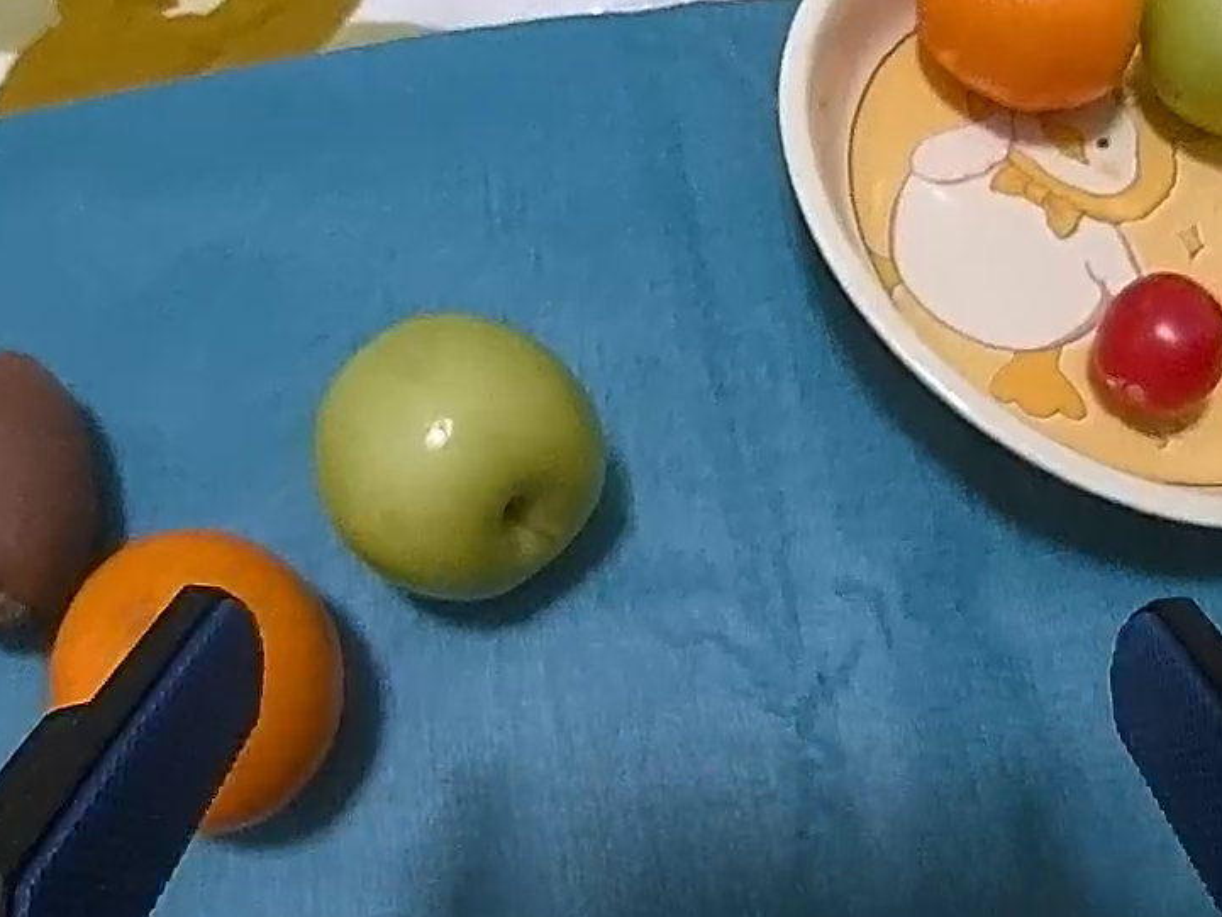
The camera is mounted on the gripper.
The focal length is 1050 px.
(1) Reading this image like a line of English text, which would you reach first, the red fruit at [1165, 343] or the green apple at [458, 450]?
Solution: The green apple.
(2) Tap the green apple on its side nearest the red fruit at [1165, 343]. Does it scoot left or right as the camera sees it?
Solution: Left.
